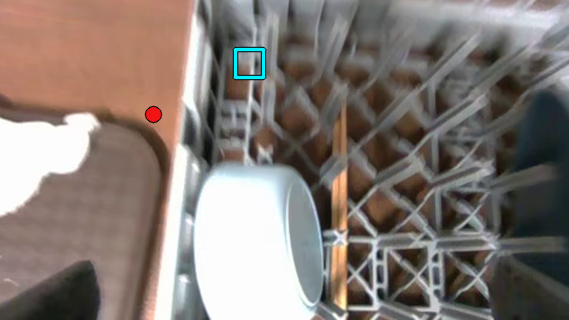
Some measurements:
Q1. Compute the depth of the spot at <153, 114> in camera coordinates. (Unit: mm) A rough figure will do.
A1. 368 millimetres

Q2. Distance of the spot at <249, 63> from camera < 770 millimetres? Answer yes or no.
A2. yes

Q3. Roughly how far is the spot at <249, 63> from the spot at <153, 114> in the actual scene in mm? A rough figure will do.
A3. 102 millimetres

